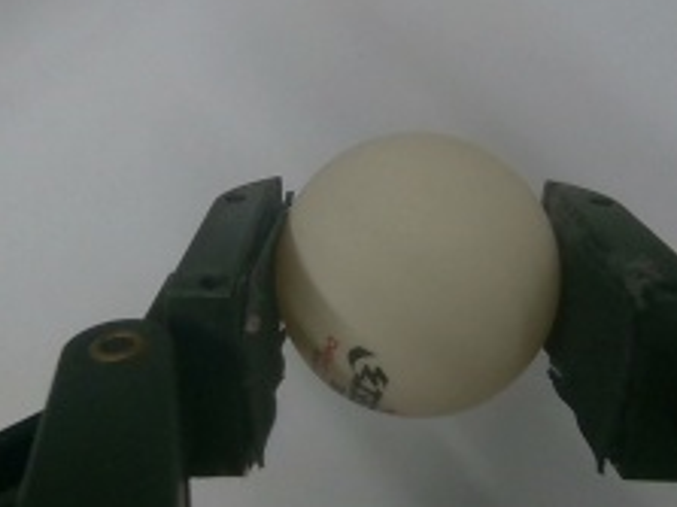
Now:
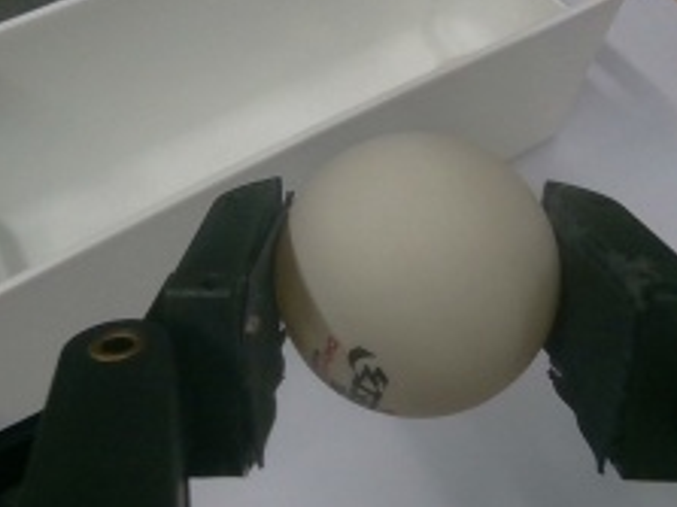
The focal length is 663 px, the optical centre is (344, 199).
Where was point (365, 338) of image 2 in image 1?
moved
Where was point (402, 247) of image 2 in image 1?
moved
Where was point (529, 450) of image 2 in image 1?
[199, 127]
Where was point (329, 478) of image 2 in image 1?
out of view
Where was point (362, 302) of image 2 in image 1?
moved
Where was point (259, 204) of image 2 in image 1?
on the gripper
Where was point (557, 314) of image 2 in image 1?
on the gripper
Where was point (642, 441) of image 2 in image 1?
on the gripper
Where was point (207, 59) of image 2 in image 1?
out of view
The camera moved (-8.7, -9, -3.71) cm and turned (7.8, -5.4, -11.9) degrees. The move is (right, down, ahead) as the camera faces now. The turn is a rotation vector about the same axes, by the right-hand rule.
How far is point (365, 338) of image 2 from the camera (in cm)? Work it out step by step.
Match in image 1: it moved, so can't triangulate
Estimated depth: about 8.4 cm
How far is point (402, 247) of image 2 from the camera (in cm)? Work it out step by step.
Match in image 1: it moved, so can't triangulate
Estimated depth: about 8.4 cm
